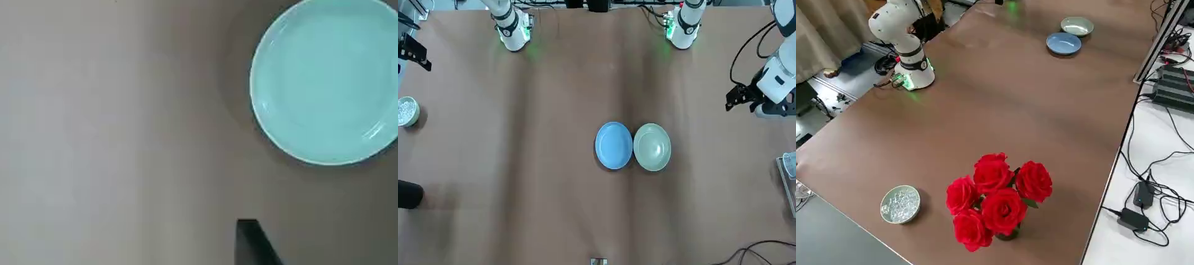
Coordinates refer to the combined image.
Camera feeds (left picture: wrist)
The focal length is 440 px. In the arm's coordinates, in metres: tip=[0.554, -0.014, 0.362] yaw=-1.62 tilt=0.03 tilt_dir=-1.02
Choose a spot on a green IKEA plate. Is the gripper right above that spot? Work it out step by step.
Green IKEA plate: pixel (337, 76)
Where the gripper would land: (126, 94)
Offset right in the picture ≈ 0.247 m
Offset up in the picture ≈ 0.019 m
Picture right, in the arm's axes = (cos(yaw), sin(yaw)) = (cos(-1.62), sin(-1.62)) = (-0.049, -0.999)
Picture up, in the arm's axes = (-sin(yaw), cos(yaw)) = (0.999, -0.049)
Move = offset right × picture right + offset up × picture up = 0.247 × (-0.049, -0.999) + 0.019 × (0.999, -0.049) = (0.007, -0.248) m
Goal = tip + move = (0.554, -0.014) + (0.007, -0.248) = (0.561, -0.262) m
Length of the move = √(0.007² + (-0.248)²) = 0.248 m
Lined up (within 0.02 m)? 0.248 ≥ 0.02, so no
